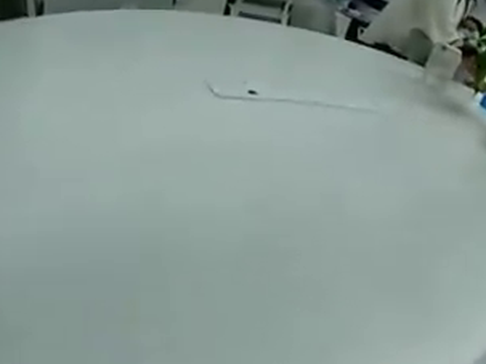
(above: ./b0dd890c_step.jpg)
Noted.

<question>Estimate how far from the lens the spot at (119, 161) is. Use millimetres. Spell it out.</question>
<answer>Two hundred thirty-one millimetres</answer>
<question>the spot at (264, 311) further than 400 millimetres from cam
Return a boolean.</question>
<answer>False</answer>
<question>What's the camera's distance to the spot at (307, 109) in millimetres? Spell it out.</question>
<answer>Three hundred eighty-seven millimetres</answer>
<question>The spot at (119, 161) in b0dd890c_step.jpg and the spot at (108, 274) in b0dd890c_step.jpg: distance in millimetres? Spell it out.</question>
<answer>One hundred millimetres</answer>
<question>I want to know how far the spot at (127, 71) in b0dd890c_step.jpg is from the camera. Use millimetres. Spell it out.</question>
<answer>Three hundred eighty-one millimetres</answer>
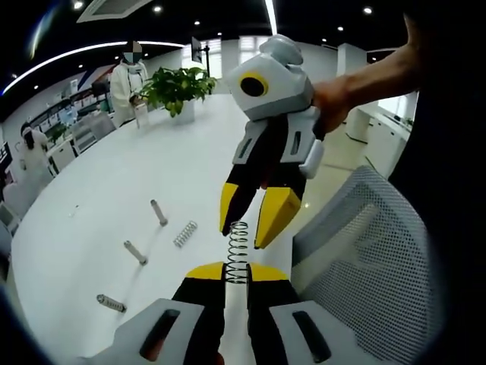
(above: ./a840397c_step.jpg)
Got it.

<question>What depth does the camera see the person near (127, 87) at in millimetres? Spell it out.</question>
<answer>Eight hundred eighty-eight millimetres</answer>
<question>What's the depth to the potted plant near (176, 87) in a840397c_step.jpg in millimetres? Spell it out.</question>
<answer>Five hundred ninety-one millimetres</answer>
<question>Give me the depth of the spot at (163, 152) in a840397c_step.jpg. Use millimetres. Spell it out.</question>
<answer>Five hundred eleven millimetres</answer>
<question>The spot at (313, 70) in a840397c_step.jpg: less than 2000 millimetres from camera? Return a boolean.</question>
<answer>False</answer>
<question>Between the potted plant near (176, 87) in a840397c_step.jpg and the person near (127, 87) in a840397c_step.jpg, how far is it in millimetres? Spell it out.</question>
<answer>Seven hundred ninety-five millimetres</answer>
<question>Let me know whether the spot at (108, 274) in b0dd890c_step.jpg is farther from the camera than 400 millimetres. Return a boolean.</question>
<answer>False</answer>
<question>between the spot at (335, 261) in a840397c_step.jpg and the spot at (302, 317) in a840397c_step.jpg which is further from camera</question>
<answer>The spot at (335, 261) in a840397c_step.jpg</answer>
